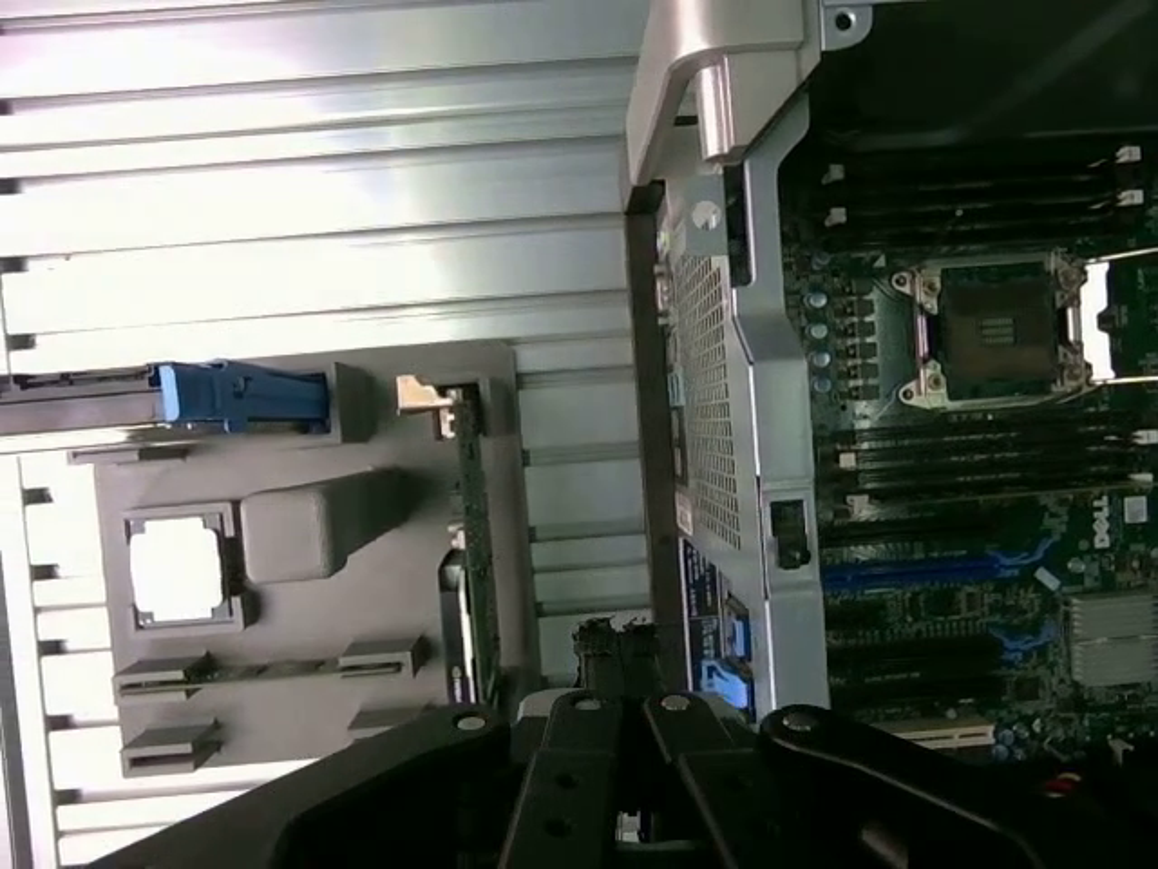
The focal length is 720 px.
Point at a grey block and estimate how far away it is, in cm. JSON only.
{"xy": [299, 529], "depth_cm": 22.4}
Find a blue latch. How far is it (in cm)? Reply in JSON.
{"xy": [227, 393], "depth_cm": 23.1}
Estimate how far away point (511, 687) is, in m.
0.35
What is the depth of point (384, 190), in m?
0.36
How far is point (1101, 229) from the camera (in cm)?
35.0
